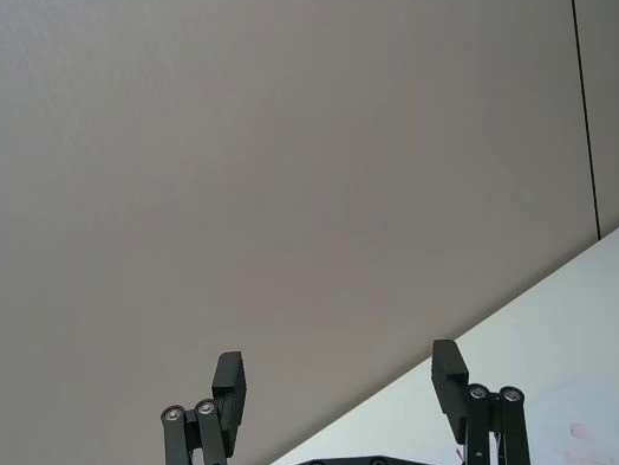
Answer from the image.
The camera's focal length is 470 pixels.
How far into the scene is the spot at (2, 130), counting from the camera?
25.3 centimetres
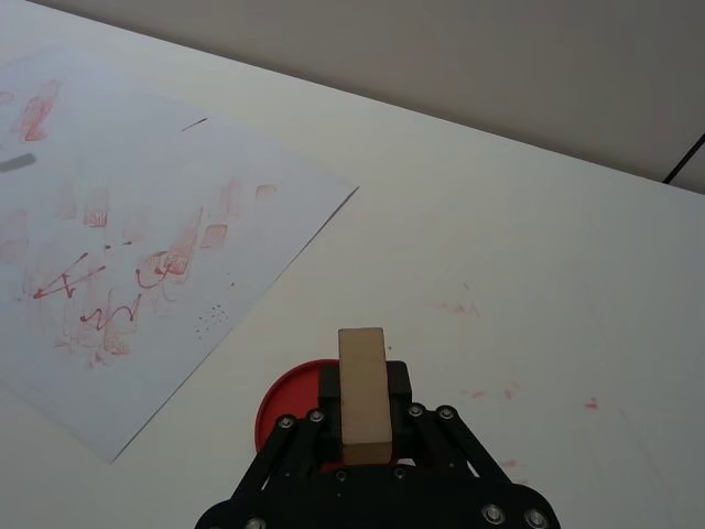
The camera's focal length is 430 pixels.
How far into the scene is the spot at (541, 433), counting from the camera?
22.7 centimetres
